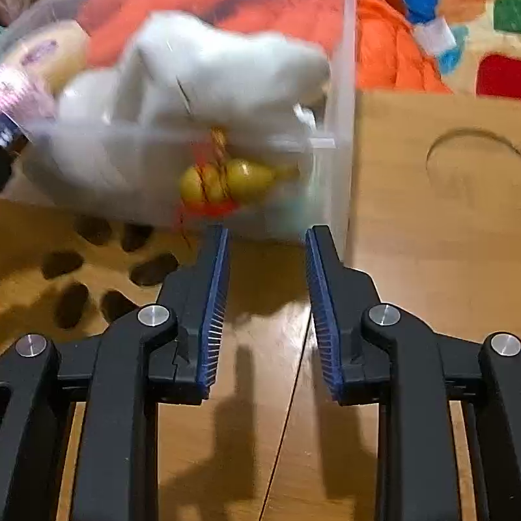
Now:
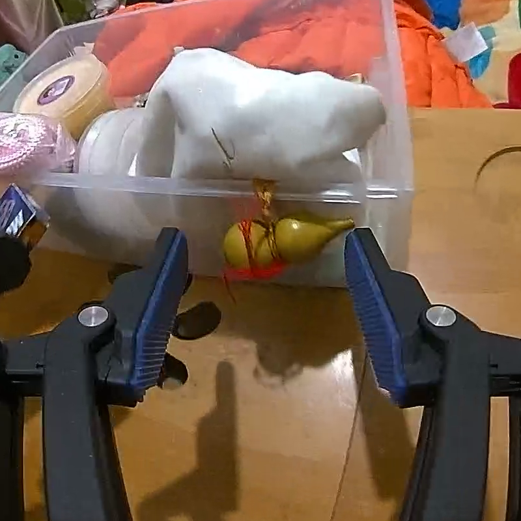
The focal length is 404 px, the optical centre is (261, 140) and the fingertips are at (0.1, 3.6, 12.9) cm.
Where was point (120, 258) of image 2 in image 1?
[87, 210]
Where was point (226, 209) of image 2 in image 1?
[186, 155]
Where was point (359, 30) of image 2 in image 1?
[330, 17]
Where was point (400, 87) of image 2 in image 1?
[354, 60]
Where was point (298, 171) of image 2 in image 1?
[250, 117]
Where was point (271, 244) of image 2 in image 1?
[223, 184]
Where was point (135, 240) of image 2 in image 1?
[102, 191]
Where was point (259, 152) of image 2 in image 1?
[217, 98]
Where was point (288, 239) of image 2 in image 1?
[239, 180]
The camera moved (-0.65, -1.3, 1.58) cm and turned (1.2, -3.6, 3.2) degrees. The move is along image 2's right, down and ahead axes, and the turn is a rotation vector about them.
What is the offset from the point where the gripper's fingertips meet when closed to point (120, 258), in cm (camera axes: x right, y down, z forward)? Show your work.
In image 1: (87, 210)
Lens distortion: too large to triangulate
Depth by eye ≈ 19.9 cm
Right of the camera ≈ -7.5 cm
Down from the camera ≈ 6.3 cm
Offset = (right, down, depth) - fingertips = (-7.5, 6.3, 19.9) - (0.1, 3.6, 12.9) = (-7.6, 2.7, 7.0) cm
If I closed now, would that point be between the fingertips? no
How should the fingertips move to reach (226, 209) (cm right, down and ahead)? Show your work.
In image 1: (186, 155)
Lens distortion: small
Corrected for the turn = (186, 155) rotated by (-1.2, 3.6, -3.2) degrees = (213, 167)
Disparity in y = 167 - 209 = -42 px
Pixels from centre = 167 - 140 = 27 px
Depth = (focal length * move down - pixels from centre * move ahead) / disparity = (404 * (-1.3) - 27 * 1.58) / (-42) = (-525.2 - 42.66) / (-42) = -567.86 / (-42) = 13.5 cm
Right of the camera = (x - centre x) * depth / focal length = (226 - 261) * 13.5 / 404 = -1.2 cm
Down from the camera = (y - centre y) * depth / focal length = (209 - 140) * 13.5 / 404 = 2.3 cm
Offset = (right, down, depth) - fingertips = (-1.2, 2.3, 13.5) - (0.1, 3.6, 12.9) = (-1.3, -1.3, 0.6) cm
If I closed now, would that point be between the fingertips? maybe
